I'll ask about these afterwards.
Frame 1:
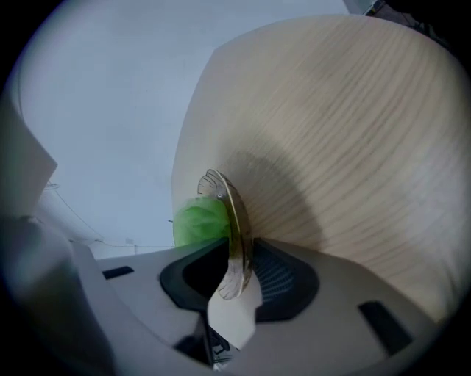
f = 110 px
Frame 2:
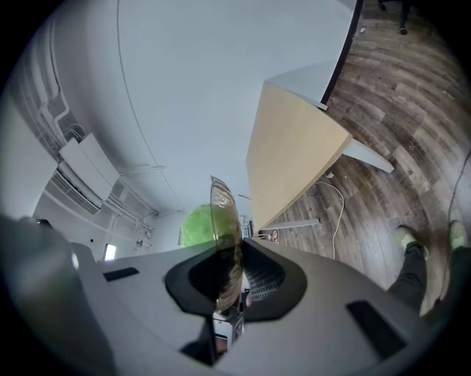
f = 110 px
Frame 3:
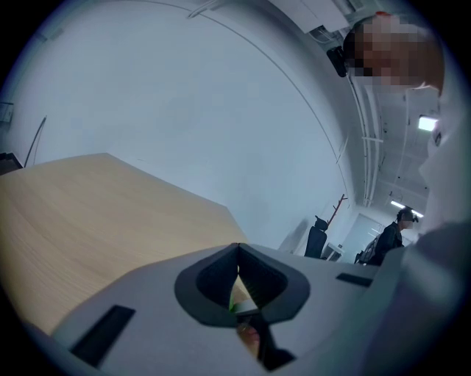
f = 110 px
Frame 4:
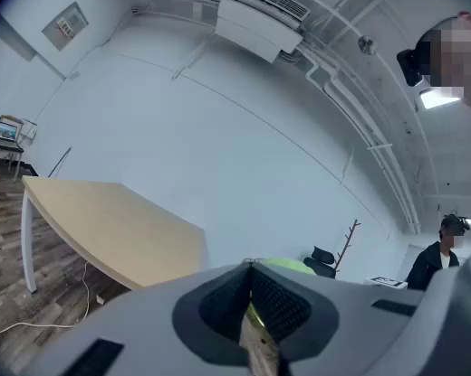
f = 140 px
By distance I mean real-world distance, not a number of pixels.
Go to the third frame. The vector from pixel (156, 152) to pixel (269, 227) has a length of 1.261 m.
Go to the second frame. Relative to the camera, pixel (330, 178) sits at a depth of 0.921 m.
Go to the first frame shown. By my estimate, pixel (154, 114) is 0.473 m from the camera.
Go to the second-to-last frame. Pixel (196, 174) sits 0.743 m from the camera.
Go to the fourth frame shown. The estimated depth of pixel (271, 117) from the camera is 1.445 m.
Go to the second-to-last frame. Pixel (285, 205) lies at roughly 1.179 m from the camera.
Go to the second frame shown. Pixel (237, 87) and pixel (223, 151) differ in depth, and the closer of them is pixel (237, 87).
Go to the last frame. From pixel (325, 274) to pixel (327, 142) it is 1.665 m.
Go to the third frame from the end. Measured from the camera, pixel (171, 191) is 2.090 m away.
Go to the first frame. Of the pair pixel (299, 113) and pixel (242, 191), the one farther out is pixel (242, 191).
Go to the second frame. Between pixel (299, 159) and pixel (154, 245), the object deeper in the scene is pixel (154, 245).
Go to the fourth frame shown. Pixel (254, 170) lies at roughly 1.398 m from the camera.
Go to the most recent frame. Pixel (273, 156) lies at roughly 1.435 m from the camera.
